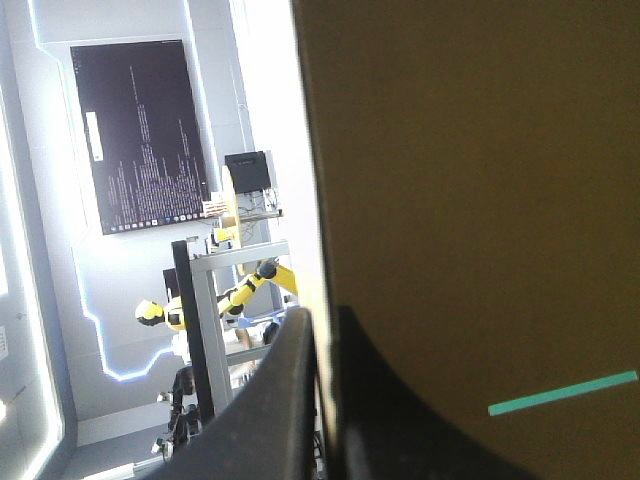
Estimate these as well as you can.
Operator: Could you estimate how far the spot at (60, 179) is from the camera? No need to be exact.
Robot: 5.18 meters
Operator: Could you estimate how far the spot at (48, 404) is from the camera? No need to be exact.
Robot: 4.98 meters
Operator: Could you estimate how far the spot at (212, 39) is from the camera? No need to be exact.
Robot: 5.44 meters
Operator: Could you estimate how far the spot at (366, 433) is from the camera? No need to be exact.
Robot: 0.07 meters
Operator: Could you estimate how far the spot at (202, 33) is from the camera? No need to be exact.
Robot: 5.41 meters
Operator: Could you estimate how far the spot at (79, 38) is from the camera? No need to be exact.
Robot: 5.08 meters
